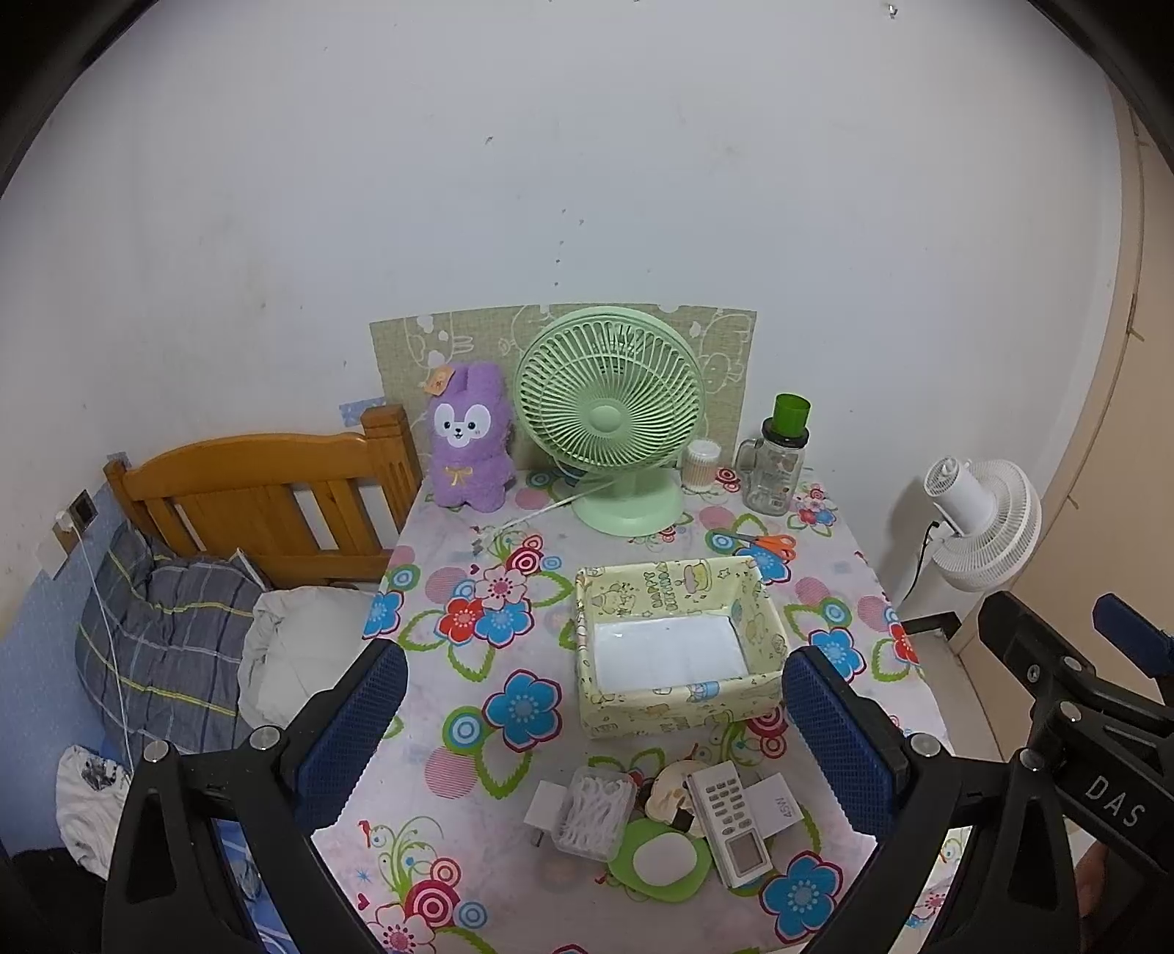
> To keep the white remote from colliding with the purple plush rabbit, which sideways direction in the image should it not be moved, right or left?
left
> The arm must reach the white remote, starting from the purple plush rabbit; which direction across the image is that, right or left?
right
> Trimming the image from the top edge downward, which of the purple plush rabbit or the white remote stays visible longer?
the white remote
